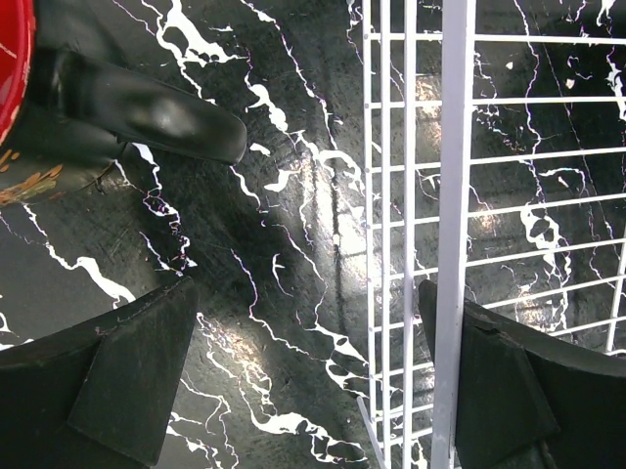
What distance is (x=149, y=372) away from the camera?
4.05 inches

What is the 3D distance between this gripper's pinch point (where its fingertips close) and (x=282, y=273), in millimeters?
77

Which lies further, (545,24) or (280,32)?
(545,24)

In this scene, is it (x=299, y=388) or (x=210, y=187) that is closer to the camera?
(x=210, y=187)

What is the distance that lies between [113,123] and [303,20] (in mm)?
141

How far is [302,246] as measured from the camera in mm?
225

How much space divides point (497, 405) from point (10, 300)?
0.731 feet

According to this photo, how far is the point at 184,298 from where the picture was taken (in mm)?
131

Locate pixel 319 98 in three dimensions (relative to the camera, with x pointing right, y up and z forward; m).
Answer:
(0.003, 0.078, 0.213)

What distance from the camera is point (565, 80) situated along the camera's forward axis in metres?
0.250

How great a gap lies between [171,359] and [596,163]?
0.299 meters

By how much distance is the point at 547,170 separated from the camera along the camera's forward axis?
25.8cm

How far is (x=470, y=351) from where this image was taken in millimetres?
104

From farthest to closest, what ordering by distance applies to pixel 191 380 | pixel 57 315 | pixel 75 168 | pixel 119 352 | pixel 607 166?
pixel 607 166 > pixel 191 380 > pixel 57 315 > pixel 75 168 > pixel 119 352

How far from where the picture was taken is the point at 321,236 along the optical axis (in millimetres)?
226

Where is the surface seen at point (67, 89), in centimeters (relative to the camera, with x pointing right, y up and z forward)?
(-6.3, 3.8, 9.7)

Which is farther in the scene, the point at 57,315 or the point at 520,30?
the point at 520,30

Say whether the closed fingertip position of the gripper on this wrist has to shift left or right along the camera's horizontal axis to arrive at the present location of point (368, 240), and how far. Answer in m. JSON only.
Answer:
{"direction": "right", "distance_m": 0.035}

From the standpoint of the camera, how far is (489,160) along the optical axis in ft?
0.787

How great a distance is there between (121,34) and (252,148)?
0.271 ft

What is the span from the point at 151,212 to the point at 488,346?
173 mm

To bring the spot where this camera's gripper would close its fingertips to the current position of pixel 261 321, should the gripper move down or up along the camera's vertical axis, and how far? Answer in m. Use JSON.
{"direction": "down", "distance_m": 0.030}

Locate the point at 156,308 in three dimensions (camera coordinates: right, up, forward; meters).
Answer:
(-0.045, -0.020, 0.107)

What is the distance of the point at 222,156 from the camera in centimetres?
12.8

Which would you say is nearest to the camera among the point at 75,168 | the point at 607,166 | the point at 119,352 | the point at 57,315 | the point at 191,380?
the point at 119,352

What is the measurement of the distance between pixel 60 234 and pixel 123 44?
100 millimetres

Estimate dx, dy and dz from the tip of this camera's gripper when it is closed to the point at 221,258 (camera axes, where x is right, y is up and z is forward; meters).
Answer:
(-0.050, 0.008, 0.065)
